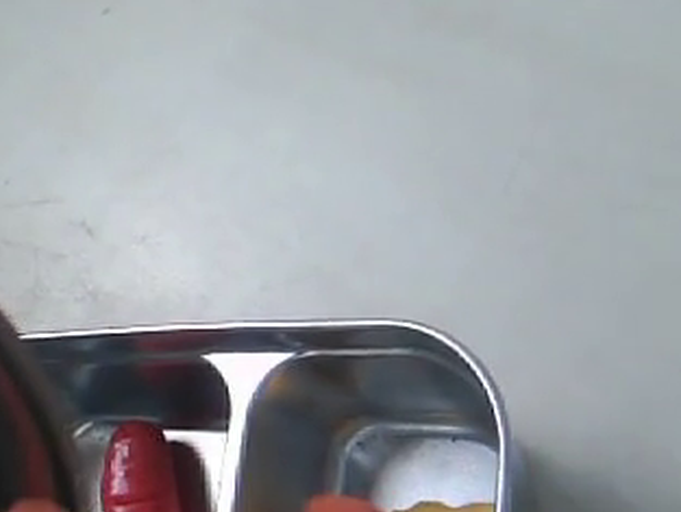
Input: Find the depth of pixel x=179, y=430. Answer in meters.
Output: Roughly 0.390 meters.
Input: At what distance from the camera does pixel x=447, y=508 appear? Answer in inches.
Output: Roughly 13.1 inches.
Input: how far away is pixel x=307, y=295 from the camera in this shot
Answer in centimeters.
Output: Roughly 39.5 centimeters.
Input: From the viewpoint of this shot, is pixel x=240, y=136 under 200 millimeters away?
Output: No.
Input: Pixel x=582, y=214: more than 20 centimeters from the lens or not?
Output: Yes.
